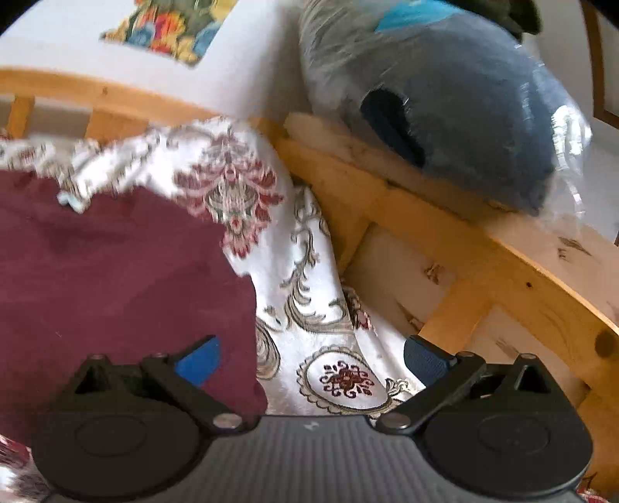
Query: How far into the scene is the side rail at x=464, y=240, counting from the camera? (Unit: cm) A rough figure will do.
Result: About 25 centimetres.
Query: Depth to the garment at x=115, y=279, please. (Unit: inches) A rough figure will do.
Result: About 8 inches.
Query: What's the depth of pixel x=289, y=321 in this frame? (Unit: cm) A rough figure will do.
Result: About 26 centimetres.
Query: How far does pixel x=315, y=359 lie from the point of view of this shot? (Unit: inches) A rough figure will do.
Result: About 9 inches.
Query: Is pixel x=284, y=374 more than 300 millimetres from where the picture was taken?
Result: No.
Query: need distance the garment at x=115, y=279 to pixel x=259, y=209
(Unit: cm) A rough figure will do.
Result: About 21 centimetres.
